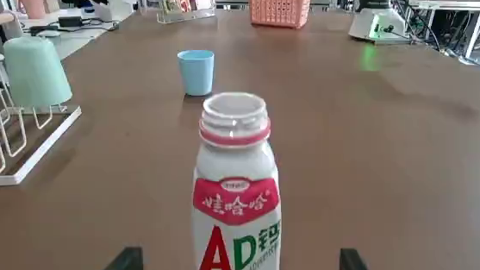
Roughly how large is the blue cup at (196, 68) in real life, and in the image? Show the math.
Real size: about 10.2 cm
Opposite edges: (196, 50), (196, 95)
Size in pixels = 95 - 50 = 45 px
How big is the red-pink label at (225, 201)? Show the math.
Real size: about 5.2 cm
Opposite edges: (193, 201), (278, 201)
Size in pixels = 278 - 193 = 85 px
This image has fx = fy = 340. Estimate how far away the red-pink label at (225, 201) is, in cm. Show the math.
Distance from the camera = focal length * real size / size in pixels = 340 * 5.2 / 85 = 20.8 cm
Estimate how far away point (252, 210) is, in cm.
19.6
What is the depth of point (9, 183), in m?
0.43
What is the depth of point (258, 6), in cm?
141.4
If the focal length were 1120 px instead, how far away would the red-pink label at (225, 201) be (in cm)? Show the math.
Distance from the camera = focal length * real size / size in pixels = 1120 * 5.2 / 85 = 68.5 cm
